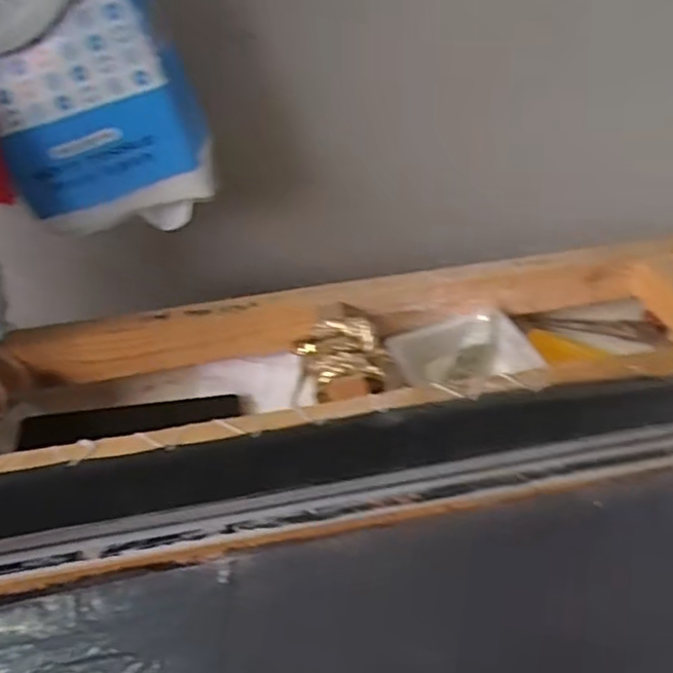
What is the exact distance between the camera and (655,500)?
1.477ft

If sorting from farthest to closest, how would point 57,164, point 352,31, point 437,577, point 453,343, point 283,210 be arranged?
point 283,210
point 352,31
point 453,343
point 57,164
point 437,577

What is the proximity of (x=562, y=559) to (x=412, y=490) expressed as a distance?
0.11 meters

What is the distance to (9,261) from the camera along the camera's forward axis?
554mm

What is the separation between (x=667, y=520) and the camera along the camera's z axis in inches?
17.38

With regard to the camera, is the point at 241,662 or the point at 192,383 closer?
the point at 241,662

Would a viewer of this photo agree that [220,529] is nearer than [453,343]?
Yes

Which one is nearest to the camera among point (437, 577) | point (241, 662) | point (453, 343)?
point (241, 662)

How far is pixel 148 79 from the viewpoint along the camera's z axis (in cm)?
44.8

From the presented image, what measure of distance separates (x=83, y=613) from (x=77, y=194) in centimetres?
28.0

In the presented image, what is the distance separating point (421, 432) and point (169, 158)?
257 millimetres

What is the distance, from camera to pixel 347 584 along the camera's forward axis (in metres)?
0.41

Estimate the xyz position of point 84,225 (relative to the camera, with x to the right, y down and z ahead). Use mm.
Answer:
(-181, -79, 495)

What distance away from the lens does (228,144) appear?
2.083ft

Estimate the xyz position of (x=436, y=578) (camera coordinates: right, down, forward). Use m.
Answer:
(0.063, 0.154, 0.420)

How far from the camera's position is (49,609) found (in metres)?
0.41

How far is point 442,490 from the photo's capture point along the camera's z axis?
1.473 ft

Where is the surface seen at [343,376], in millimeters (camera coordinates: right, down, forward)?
(5, 28, 449)

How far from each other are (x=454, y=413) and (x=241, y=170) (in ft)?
1.21

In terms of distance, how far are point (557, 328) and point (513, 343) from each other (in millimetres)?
72

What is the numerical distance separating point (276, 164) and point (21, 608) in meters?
0.45

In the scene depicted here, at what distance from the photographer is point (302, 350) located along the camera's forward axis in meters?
0.46

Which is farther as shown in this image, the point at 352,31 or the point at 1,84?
the point at 352,31
